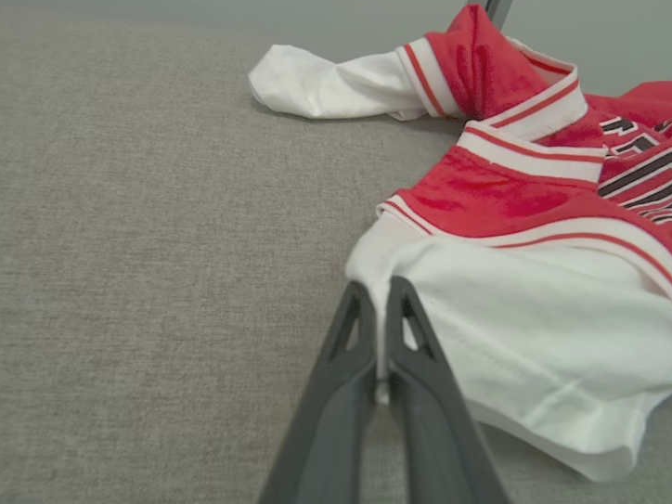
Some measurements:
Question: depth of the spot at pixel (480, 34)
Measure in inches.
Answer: Approx. 9.2 inches.

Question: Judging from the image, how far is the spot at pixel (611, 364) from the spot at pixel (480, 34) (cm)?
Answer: Approx. 18.5 centimeters.

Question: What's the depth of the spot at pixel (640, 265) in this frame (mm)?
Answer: Approx. 134 millimeters.

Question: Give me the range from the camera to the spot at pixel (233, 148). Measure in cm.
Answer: Approx. 23.2 centimeters.

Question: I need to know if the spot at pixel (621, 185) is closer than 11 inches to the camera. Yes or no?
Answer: Yes.

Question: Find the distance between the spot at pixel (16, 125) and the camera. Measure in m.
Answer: Approx. 0.225 meters.

